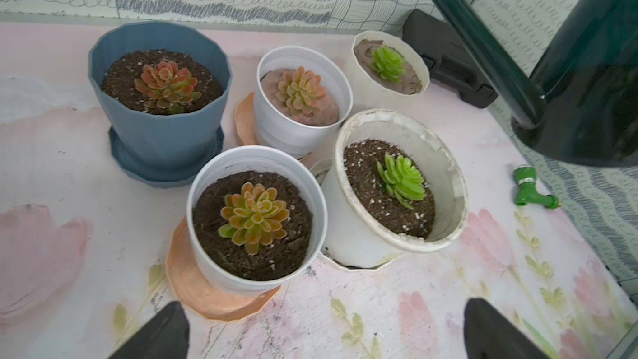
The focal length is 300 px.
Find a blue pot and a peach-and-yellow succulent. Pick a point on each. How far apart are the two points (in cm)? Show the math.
Blue pot: at (167, 142), depth ≈ 32.3 cm
Peach-and-yellow succulent: at (252, 213), depth ≈ 28.2 cm
Gap in the image plane ≈ 11.8 cm
Depth gap = 32.3 - 28.2 = 4.1 cm
Total distance = √(gap in the image plane² + depth gap²) = √(11.8² + 4.1²) = 12.5 cm
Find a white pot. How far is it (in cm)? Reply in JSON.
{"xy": [363, 245], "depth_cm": 33.7}
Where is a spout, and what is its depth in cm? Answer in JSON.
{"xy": [519, 92], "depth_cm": 22.8}
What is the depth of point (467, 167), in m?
0.605
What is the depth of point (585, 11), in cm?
20.9
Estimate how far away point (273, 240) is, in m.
0.297
